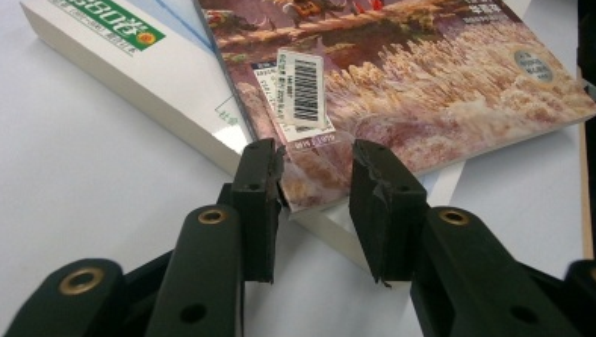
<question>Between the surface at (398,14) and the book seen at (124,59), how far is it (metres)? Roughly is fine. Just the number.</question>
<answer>0.14</answer>
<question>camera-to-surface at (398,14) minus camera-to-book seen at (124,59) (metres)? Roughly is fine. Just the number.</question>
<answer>0.05</answer>
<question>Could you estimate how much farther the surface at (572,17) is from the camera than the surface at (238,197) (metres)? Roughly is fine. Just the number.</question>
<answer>0.20</answer>
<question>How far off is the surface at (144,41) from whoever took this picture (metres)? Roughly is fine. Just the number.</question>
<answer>0.14</answer>
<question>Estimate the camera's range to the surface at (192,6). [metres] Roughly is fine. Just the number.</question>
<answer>0.16</answer>
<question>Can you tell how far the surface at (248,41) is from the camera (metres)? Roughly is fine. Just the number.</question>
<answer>0.14</answer>
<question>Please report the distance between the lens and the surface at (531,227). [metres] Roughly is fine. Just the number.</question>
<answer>0.15</answer>
